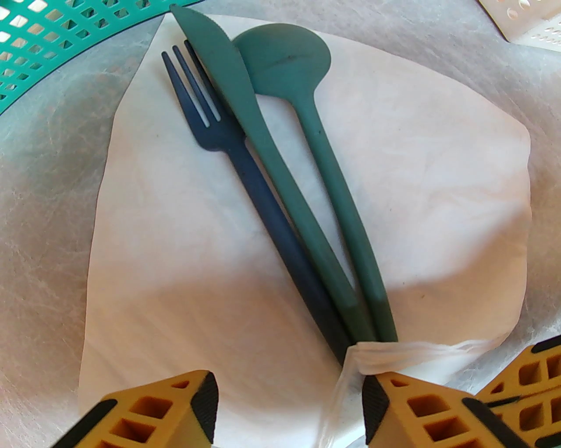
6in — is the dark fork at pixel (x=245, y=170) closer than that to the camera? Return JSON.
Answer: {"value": true}
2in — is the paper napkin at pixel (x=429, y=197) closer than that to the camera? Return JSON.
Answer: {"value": false}
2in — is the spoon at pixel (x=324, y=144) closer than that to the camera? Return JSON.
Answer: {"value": false}
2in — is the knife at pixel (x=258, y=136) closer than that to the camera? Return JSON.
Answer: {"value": false}
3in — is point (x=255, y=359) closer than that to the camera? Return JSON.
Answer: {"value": false}
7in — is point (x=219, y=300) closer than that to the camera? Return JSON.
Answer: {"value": true}
